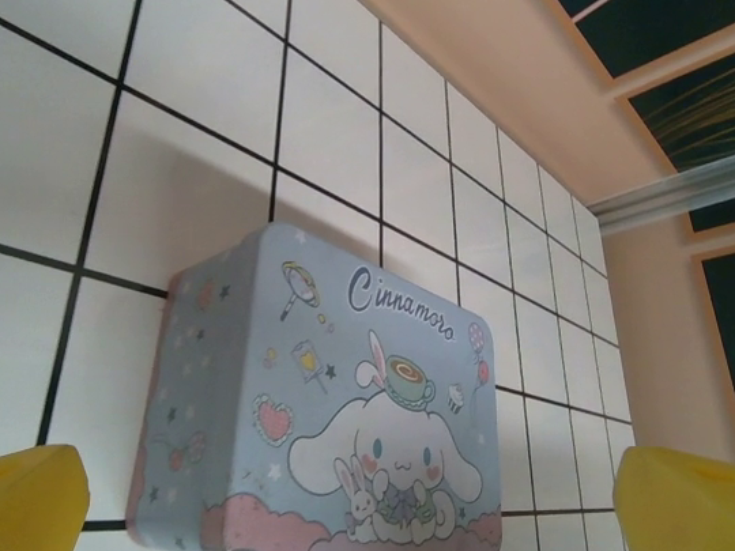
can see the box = yes
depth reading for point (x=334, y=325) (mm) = 224
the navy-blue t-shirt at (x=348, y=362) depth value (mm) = no navy-blue t-shirt in this image
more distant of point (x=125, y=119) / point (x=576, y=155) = point (x=576, y=155)
